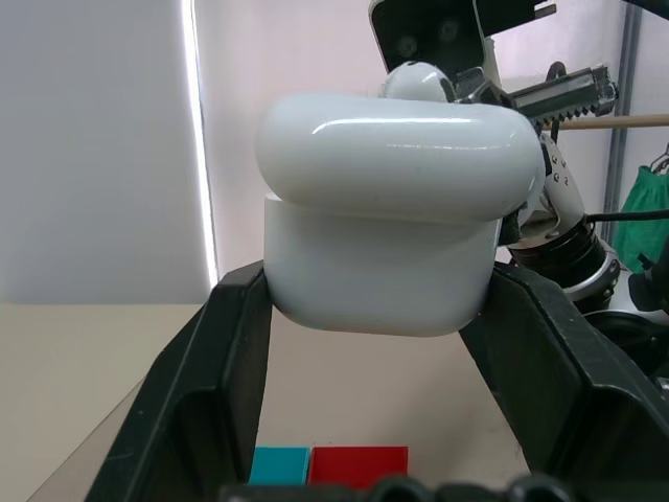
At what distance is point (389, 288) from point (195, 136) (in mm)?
912

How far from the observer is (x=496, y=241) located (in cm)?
8.6

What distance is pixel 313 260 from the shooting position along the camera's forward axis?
0.285 ft

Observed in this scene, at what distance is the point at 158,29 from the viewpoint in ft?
2.750

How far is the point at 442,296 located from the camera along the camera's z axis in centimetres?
8.7

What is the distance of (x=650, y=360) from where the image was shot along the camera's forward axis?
287 mm

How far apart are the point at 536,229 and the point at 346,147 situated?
0.814ft

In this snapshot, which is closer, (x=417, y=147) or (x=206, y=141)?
(x=417, y=147)

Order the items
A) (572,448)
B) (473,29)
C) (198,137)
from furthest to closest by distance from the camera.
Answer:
(198,137)
(473,29)
(572,448)

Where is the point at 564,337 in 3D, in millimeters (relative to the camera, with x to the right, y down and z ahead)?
(36, 13, 65)

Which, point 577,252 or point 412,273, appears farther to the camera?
point 577,252

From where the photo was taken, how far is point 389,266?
3.37 inches

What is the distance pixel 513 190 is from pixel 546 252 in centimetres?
24.5

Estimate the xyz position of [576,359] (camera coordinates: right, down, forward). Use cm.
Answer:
(3.6, 1.6, 6.1)

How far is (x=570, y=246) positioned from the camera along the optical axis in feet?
0.923

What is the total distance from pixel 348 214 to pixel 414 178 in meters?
0.015

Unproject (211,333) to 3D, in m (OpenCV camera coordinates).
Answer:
(-0.021, 0.013, 0.069)

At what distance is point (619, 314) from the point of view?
28.7 centimetres

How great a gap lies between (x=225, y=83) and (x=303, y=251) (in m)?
0.921

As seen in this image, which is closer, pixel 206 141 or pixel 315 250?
pixel 315 250

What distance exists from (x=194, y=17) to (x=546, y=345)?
3.292 feet

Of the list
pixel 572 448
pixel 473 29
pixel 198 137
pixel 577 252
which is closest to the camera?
pixel 572 448

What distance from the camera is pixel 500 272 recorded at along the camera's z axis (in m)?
0.092
